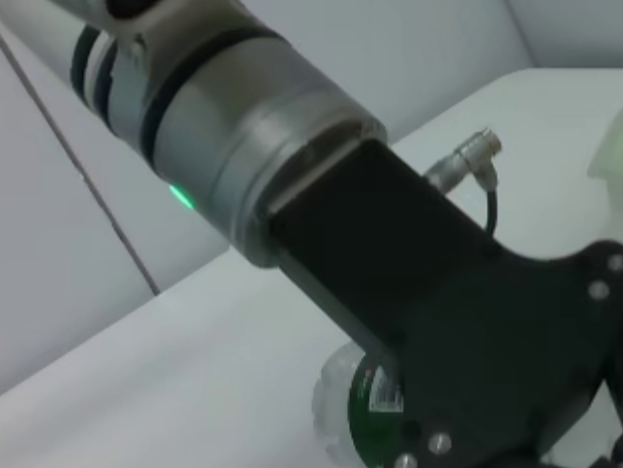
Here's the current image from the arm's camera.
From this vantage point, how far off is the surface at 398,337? about 33.1 centimeters
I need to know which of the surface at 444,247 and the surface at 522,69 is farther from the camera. the surface at 522,69
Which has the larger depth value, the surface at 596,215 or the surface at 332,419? the surface at 596,215
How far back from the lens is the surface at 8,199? about 87.7 centimeters
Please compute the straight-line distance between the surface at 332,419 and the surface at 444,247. about 15.8 centimeters
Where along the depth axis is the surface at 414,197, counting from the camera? about 35.4 centimeters
